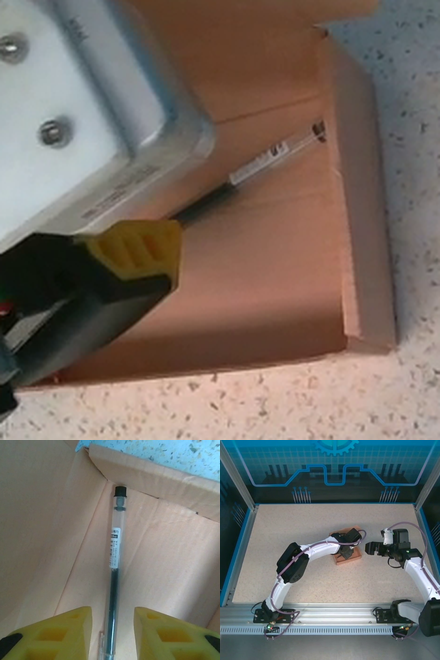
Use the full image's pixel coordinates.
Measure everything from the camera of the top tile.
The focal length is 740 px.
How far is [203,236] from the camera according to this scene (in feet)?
0.977

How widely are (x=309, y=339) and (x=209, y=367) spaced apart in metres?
0.042

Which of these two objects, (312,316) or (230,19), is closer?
(230,19)

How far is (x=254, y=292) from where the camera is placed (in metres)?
0.279

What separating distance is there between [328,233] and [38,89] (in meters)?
0.146

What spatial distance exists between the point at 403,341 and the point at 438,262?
2.9 cm

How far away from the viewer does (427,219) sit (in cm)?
25.0

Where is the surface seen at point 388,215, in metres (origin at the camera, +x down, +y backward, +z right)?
(-0.002, -0.258, 0.060)

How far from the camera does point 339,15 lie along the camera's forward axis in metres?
0.227

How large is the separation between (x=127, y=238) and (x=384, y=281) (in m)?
0.085

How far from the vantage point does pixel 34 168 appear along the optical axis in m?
0.148

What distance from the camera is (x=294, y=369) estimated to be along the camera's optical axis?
0.869 ft

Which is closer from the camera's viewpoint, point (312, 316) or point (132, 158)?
point (132, 158)

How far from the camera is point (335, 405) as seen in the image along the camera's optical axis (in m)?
0.254

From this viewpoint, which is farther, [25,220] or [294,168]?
[294,168]

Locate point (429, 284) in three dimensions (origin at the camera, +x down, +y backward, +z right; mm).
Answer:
(22, -244, 71)

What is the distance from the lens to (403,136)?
261mm

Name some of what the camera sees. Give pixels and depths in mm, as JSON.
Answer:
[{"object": "paper box", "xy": [284, 273], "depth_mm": 274}]
